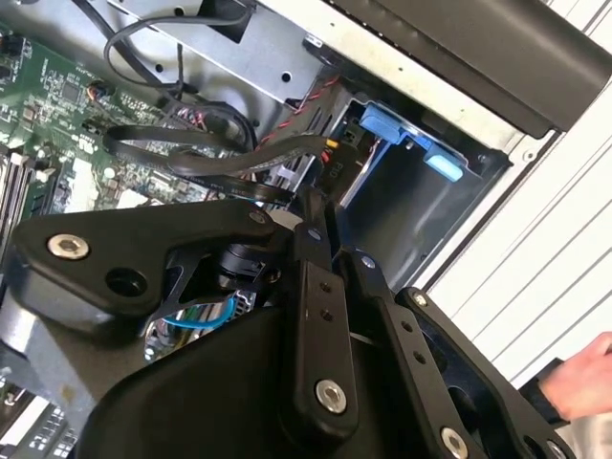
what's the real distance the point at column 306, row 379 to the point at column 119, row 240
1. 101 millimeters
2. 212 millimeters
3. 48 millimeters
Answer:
3
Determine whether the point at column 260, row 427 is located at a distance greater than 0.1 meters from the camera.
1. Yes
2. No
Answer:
2
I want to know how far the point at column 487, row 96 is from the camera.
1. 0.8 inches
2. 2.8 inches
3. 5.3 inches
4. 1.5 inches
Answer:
3
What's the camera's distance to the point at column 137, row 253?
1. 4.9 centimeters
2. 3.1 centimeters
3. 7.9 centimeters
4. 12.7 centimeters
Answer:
3
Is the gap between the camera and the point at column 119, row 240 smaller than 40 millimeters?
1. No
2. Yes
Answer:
1
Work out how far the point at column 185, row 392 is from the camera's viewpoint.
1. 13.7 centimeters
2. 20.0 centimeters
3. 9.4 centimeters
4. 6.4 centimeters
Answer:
4
